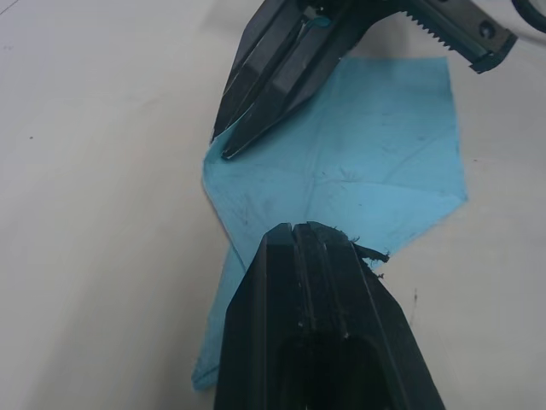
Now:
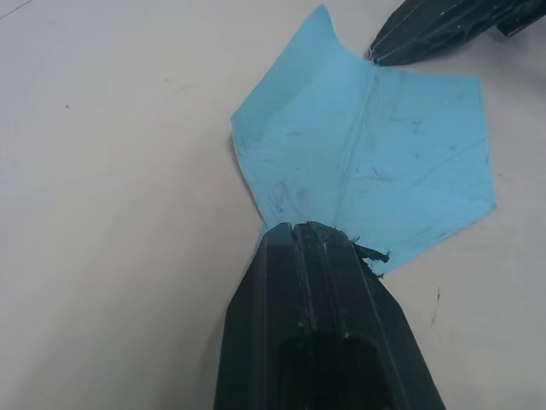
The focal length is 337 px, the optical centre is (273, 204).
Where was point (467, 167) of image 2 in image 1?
[432, 165]
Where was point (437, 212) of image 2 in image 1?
[402, 216]
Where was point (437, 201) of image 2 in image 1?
[402, 204]
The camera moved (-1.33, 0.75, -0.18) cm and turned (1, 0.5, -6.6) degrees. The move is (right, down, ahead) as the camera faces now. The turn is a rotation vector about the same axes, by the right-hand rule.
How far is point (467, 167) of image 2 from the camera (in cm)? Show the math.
In image 1: (432, 165)
Lens distortion: small
Corrected for the turn = (432, 165) rotated by (-1, -0.5, 6.6) degrees = (431, 189)
Disparity in x = 431 - 467 = -36 px
Pixels from centre = 431 - 273 = 158 px
Depth = (focal length * move right - pixels from centre * move ahead) / disparity = (337 * (-1.33) - 158 * (-0.18)) / (-36) = (-448.21 - (-28.44)) / (-36) = -419.77 / (-36) = 11.7 cm
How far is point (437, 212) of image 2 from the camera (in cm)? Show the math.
In image 1: (402, 216)
Lens distortion: small
Corrected for the turn = (402, 216) rotated by (-1, -0.5, 6.6) degrees = (396, 236)
Disparity in x = 396 - 437 = -41 px
Pixels from centre = 396 - 273 = 123 px
Depth = (focal length * move right - pixels from centre * move ahead) / disparity = (337 * (-1.33) - 123 * (-0.18)) / (-41) = (-448.21 - (-22.14)) / (-41) = -426.07 / (-41) = 10.4 cm
